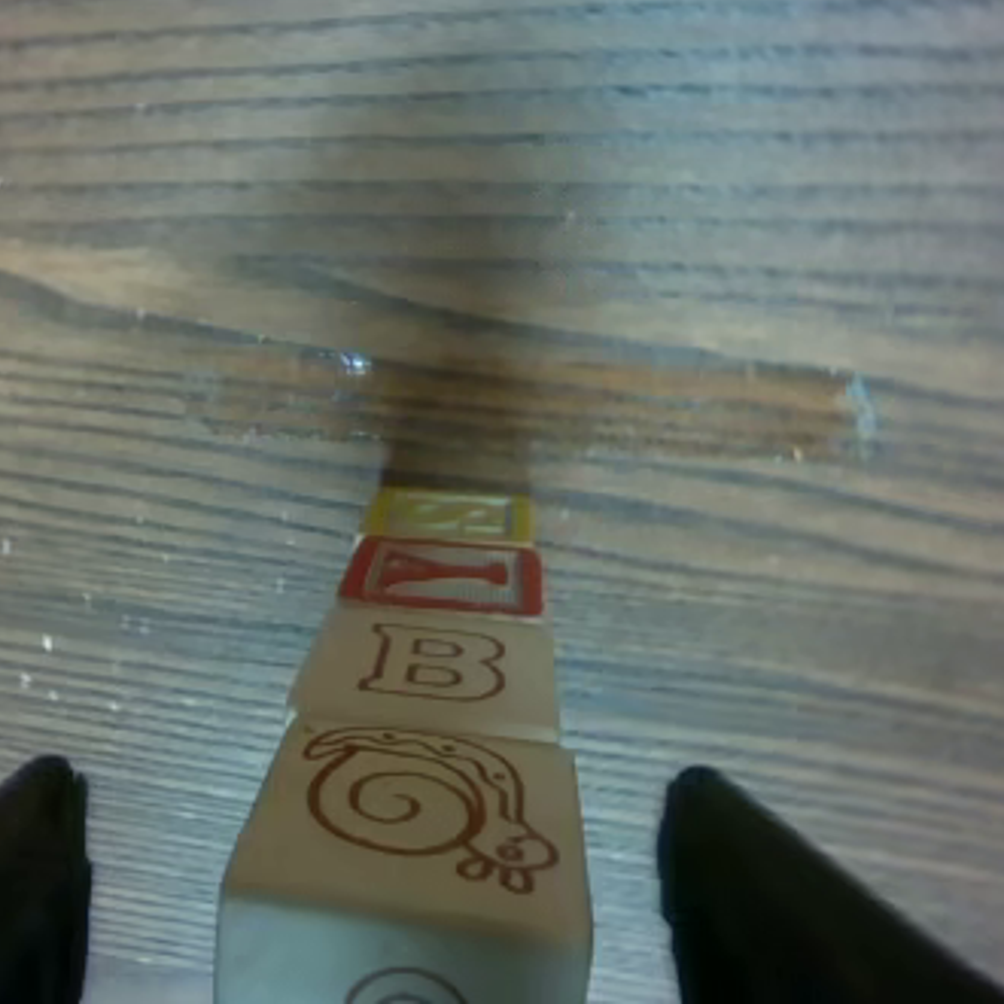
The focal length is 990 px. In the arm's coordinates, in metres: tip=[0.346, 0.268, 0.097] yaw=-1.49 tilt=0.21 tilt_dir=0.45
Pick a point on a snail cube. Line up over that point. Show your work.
Snail cube: at (403, 895)
Going straight down, the gripper lands at: (397, 814)
Error right in the image ≈ 0.002 m
Error up in the image ≈ 0.003 m
Image right, in the arm's axes = (cos(yaw), sin(yaw)) = (cos(-1.49), sin(-1.49)) = (0.081, -0.997)
Image up, in the arm's axes = (-sin(yaw), cos(yaw)) = (0.997, 0.081)
Move = error right × image right + error up × image up = 0.002 × (0.081, -0.997) + 0.003 × (0.997, 0.081) = (0.003, -0.002) m
Goal = tip + move = (0.346, 0.268) + (0.003, -0.002) = (0.349, 0.266) m
Length of the move = √(0.003² + (-0.002)²) = 0.004 m
Lined up before the move (within 0.02 m)? 0.004 < 0.02, so yes
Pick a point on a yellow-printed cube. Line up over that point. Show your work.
Yellow-printed cube: at (439, 515)
Going straight down, the gripper lands at: (397, 814)
Error right in the image ≈ 0.000 m
Error up in the image ≈ 0.002 m
Image right, in the arm's axes = (cos(yaw), sin(yaw)) = (cos(-1.49), sin(-1.49)) = (0.081, -0.997)
Image up, in the arm's axes = (-sin(yaw), cos(yaw)) = (0.997, 0.081)
Move = error right × image right + error up × image up = 0.000 × (0.081, -0.997) + 0.002 × (0.997, 0.081) = (0.002, 0.000) m
Goal = tip + move = (0.346, 0.268) + (0.002, 0.000) = (0.348, 0.268) m
Length of the move = √(0.002² + 0.000²) = 0.002 m
Lined up before the move (within 0.02 m)? 0.002 < 0.02, so yes
